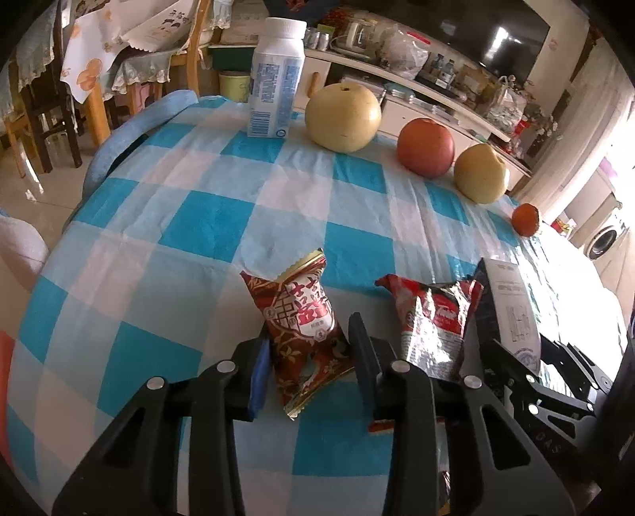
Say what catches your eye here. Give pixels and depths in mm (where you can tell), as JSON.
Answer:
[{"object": "crumpled red Teh Tarik packet", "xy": [433, 318], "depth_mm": 124}, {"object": "blue-checked tablecloth", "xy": [206, 222], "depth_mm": 157}, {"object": "white milk bottle", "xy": [276, 79], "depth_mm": 180}, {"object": "red apple", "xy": [426, 147], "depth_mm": 231}, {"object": "dark red snack packet", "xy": [304, 318], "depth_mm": 102}, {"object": "small orange", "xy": [525, 219]}]

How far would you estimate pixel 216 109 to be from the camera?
26.4 centimetres

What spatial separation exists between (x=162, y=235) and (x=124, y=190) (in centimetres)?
7.4

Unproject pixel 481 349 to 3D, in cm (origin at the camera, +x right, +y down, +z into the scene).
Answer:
(11.9, 6.4, 13.4)

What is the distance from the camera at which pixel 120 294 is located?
0.11 m

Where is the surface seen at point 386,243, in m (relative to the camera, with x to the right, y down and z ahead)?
(0.057, -0.012, 0.184)

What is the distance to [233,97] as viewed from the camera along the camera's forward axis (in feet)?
3.46

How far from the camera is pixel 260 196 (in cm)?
18.2

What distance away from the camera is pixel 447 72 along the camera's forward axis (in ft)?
2.96

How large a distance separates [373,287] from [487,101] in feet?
4.98

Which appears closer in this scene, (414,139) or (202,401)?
(202,401)

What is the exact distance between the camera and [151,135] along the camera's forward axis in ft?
0.68

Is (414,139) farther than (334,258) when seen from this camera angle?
Yes

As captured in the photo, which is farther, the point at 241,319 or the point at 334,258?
the point at 334,258

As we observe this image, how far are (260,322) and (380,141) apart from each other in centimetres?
28.2

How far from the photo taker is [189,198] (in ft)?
0.55

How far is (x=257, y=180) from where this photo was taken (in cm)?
19.3

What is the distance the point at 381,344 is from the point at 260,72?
23.4 centimetres
